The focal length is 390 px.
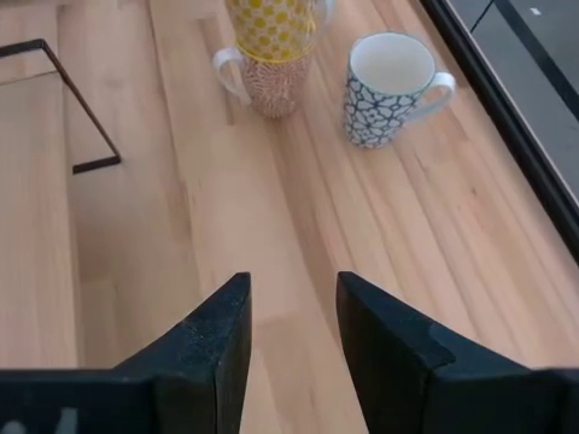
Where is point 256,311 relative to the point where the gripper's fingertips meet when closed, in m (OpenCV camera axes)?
(-0.037, 0.077, 0.290)

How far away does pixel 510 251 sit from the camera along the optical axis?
0.439 m

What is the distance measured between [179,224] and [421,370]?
0.399 metres

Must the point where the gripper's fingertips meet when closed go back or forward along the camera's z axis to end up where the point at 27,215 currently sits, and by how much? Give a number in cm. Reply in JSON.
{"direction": "forward", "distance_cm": 16.4}

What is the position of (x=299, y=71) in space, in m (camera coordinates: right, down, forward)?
(0.010, -0.157, 0.428)

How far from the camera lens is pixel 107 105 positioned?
0.500m

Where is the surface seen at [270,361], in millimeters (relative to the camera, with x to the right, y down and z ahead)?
(-19, 140, 381)

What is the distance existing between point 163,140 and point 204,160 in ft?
0.201

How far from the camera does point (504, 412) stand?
0.046m

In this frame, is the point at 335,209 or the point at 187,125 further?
the point at 187,125

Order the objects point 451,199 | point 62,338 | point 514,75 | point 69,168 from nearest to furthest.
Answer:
point 62,338 → point 69,168 → point 451,199 → point 514,75

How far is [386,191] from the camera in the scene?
0.463m

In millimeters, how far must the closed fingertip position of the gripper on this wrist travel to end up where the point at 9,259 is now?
248

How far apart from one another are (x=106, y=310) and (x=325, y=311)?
22.4 centimetres

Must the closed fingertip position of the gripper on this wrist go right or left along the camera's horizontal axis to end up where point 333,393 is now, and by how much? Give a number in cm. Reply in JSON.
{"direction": "right", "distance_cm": 3.8}

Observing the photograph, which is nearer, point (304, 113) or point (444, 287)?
point (444, 287)

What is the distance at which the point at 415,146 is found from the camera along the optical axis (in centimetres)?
49.0

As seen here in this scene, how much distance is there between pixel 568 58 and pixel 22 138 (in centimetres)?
211.3

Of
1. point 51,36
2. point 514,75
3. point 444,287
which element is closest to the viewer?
point 444,287

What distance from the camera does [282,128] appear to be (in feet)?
1.620

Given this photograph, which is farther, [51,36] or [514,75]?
[514,75]

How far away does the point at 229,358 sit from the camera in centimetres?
6.9

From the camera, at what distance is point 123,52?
0.538 meters

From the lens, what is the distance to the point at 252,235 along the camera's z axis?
0.434 metres

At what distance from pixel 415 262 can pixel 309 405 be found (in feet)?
0.602

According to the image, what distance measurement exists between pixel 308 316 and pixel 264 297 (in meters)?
0.048

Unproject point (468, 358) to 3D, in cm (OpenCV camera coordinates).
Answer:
(2.8, 2.2, 6.3)
